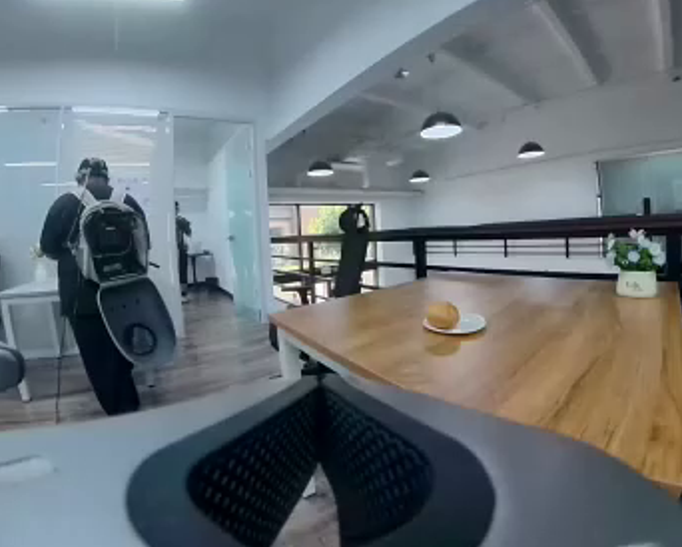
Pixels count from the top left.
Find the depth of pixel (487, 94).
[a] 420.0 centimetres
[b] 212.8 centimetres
[a]
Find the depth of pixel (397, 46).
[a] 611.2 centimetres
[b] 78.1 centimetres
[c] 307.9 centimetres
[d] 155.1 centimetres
[d]
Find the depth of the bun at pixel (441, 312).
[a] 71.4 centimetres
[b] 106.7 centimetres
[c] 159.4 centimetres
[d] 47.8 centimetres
[a]
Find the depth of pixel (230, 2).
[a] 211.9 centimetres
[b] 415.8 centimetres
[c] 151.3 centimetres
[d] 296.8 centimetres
[a]
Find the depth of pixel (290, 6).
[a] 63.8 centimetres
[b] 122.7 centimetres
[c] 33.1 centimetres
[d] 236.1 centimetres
[d]
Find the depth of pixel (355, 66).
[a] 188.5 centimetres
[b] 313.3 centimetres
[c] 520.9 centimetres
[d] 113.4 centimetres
[a]
